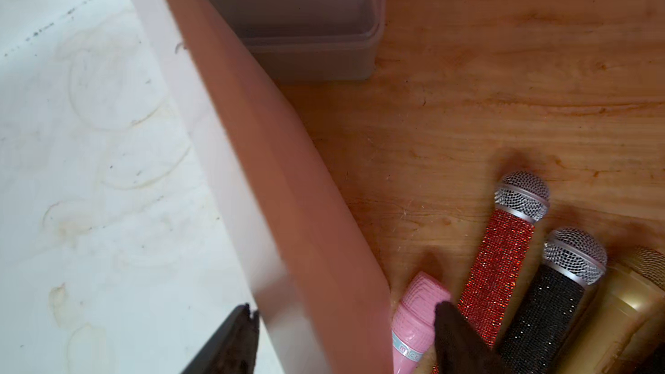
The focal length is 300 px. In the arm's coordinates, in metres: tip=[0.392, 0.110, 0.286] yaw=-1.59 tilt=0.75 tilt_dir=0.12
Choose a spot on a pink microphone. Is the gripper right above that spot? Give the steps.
Pink microphone: pixel (426, 293)
Spot straight below the gripper: (375, 263)
Gap right in the picture ~ 0.051 m
Gap up in the picture ~ -0.024 m
Picture right, in the arm's axes = (cos(yaw), sin(yaw)) = (cos(-1.59), sin(-1.59)) = (-0.019, -1.000)
Picture up, in the arm's axes = (-sin(yaw), cos(yaw)) = (1.000, -0.019)
Move = gap right * picture right + gap up * picture up = 0.051 * (-0.019, -1.000) + (-0.024) * (1.000, -0.019) = (-0.025, -0.051) m
New position = tip + move = (0.392, 0.110) + (-0.025, -0.051) = (0.367, 0.059) m
Distance to move = sqrt((-0.025)**2 + (-0.051)**2) = 0.057 m
Lined up (within 0.02 m)? 0.057 >= 0.02, so no
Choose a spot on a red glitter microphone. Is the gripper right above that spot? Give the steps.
Red glitter microphone: pixel (522, 191)
Spot straight below the gripper: (375, 263)
Gap right in the picture ~ 0.151 m
Gap up in the picture ~ 0.068 m
Picture right, in the arm's axes = (cos(yaw), sin(yaw)) = (cos(-1.59), sin(-1.59)) = (-0.019, -1.000)
Picture up, in the arm's axes = (-sin(yaw), cos(yaw)) = (1.000, -0.019)
Move = gap right * picture right + gap up * picture up = 0.151 * (-0.019, -1.000) + 0.068 * (1.000, -0.019) = (0.065, -0.152) m
New position = tip + move = (0.392, 0.110) + (0.065, -0.152) = (0.457, -0.042) m
Distance to move = sqrt(0.065**2 + (-0.152)**2) = 0.165 m
Lined up (within 0.02 m)? 0.165 >= 0.02, so no
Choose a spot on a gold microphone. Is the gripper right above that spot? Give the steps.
Gold microphone: pixel (640, 284)
Spot straight below the gripper: (375, 263)
Gap right in the picture ~ 0.241 m
Gap up in the picture ~ -0.011 m
Picture right, in the arm's axes = (cos(yaw), sin(yaw)) = (cos(-1.59), sin(-1.59)) = (-0.019, -1.000)
Picture up, in the arm's axes = (-sin(yaw), cos(yaw)) = (1.000, -0.019)
Move = gap right * picture right + gap up * picture up = 0.241 * (-0.019, -1.000) + (-0.011) * (1.000, -0.019) = (-0.016, -0.241) m
New position = tip + move = (0.392, 0.110) + (-0.016, -0.241) = (0.376, -0.131) m
Distance to move = sqrt((-0.016)**2 + (-0.241)**2) = 0.242 m
Lined up (within 0.02 m)? 0.242 >= 0.02, so no
